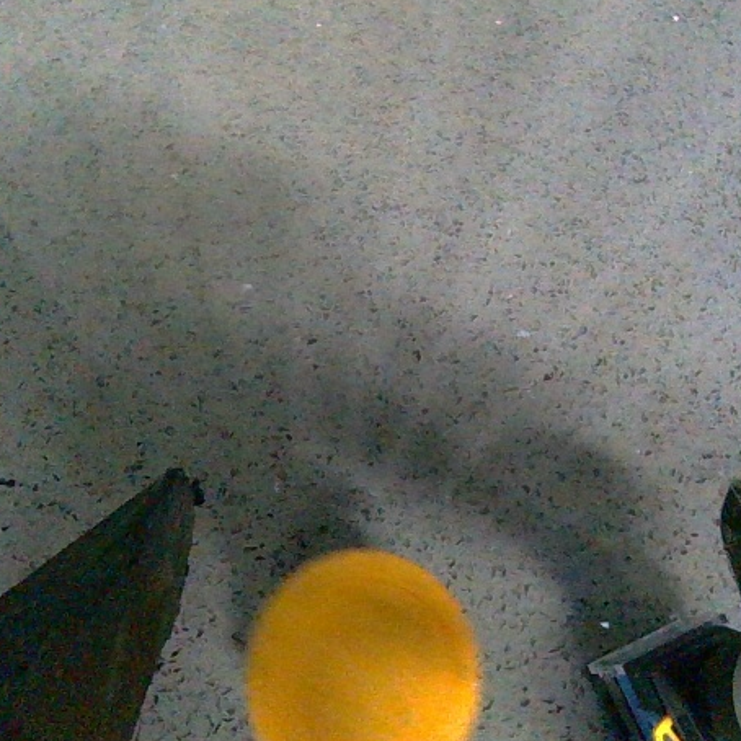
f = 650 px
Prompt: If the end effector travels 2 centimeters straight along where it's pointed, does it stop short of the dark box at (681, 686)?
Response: No

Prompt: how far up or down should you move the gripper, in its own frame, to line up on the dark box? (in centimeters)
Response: Approximately 6.2 centimeters down.

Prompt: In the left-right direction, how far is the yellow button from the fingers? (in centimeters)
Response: That's 1.4 centimeters to the left.

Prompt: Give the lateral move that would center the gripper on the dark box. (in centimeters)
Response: Probably 5.4 centimeters to the right.

